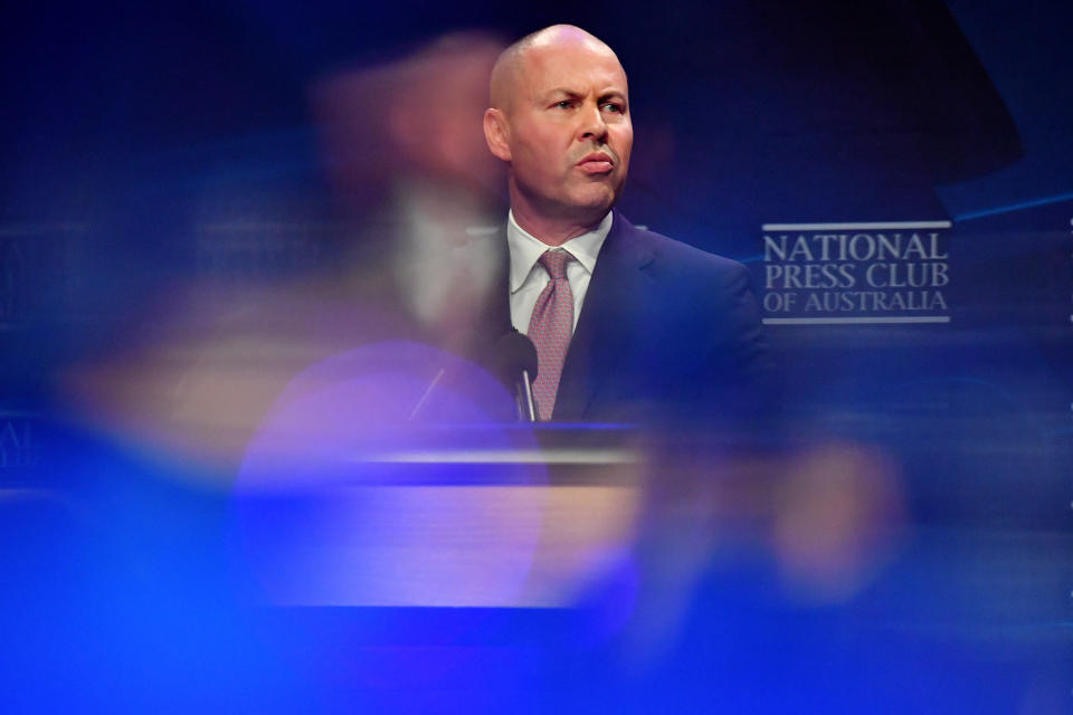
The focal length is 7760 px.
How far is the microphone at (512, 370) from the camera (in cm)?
856.0
